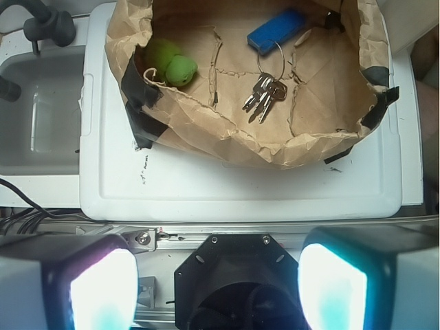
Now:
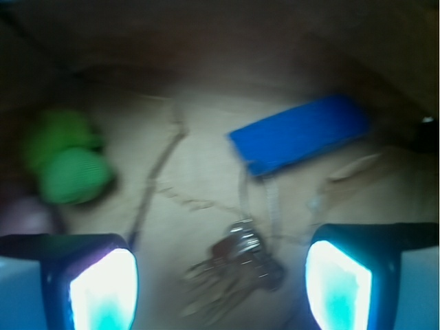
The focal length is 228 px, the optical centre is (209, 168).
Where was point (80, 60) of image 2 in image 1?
[159, 12]
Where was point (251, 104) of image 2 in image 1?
[251, 23]
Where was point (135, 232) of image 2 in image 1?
[214, 93]
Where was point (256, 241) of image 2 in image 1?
[271, 79]
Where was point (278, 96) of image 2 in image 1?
[263, 16]
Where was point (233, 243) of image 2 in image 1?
[261, 83]
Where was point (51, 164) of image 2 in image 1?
[173, 62]
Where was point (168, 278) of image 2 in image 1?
[236, 109]
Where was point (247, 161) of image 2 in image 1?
[260, 44]
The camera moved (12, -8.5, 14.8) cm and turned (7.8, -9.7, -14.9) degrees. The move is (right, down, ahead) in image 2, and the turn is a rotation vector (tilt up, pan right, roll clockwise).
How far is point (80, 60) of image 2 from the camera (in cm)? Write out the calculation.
Match in image 1: (159, 12)
Lens distortion: too large to triangulate
Depth ≈ 14.7 cm
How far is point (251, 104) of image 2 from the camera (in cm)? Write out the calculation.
Match in image 1: (251, 23)
Lens distortion: too large to triangulate
Depth ≈ 14.8 cm
